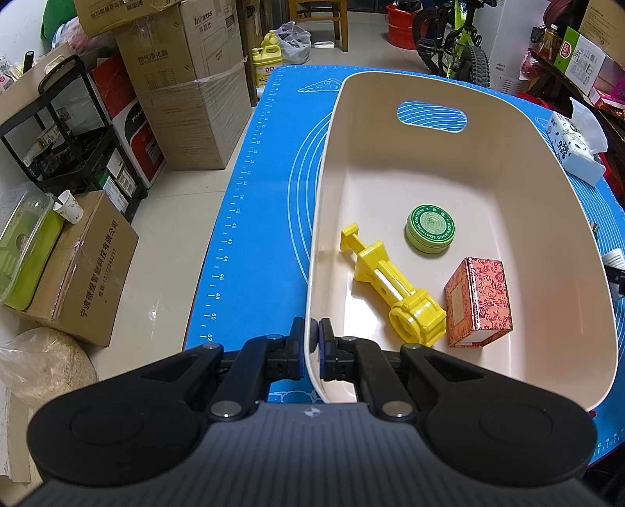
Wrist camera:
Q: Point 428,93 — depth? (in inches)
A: 10.0
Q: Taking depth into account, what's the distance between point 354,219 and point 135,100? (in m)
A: 0.915
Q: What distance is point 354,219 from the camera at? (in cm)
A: 29.2
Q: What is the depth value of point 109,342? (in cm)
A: 67.0
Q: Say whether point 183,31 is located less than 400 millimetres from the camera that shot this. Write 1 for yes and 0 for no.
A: 0
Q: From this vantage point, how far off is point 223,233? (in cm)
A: 29.0
